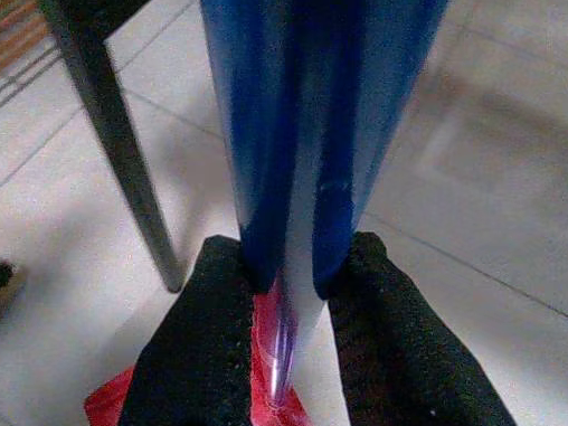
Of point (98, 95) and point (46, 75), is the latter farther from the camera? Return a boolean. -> true
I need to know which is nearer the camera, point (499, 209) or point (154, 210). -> point (154, 210)
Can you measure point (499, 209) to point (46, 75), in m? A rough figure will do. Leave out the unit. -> 0.84
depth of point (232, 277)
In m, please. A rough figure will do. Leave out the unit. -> 0.08
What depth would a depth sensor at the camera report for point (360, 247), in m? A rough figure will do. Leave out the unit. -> 0.09
